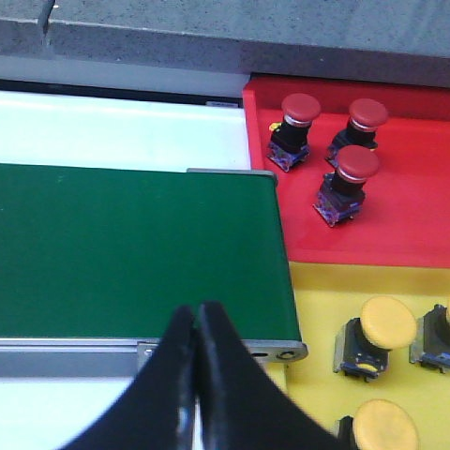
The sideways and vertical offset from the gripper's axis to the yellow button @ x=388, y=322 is 4.9 inches right and 4.2 inches down.
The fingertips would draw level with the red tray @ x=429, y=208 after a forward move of 14.0 inches.
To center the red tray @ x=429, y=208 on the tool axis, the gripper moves 9.3 inches right and 3.6 inches down.
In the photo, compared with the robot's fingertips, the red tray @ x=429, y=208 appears higher.
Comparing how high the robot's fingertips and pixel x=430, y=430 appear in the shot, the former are higher.
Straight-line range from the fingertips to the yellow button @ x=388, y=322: 9.3 inches.
